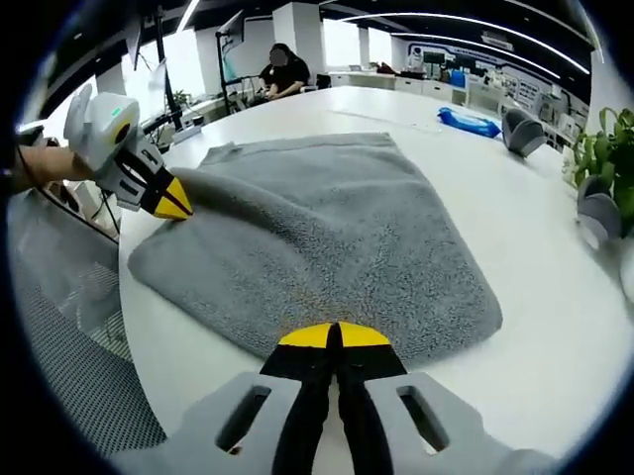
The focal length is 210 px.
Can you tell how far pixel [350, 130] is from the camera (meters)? It's 0.376 m away.
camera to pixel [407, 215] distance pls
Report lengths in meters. It's roughly 0.174 m from the lens.
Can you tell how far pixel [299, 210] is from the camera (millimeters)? It's 186 mm away.
